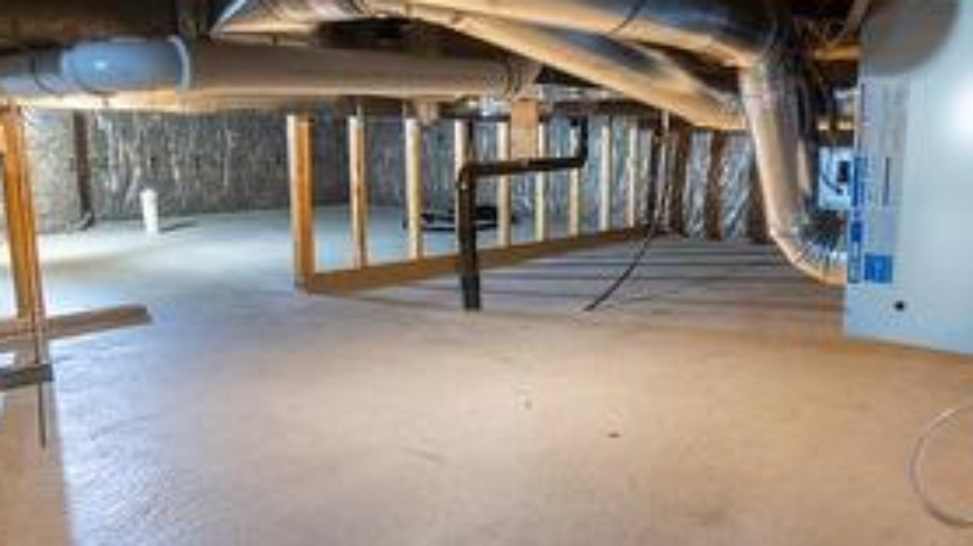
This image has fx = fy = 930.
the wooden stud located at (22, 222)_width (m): 0.1
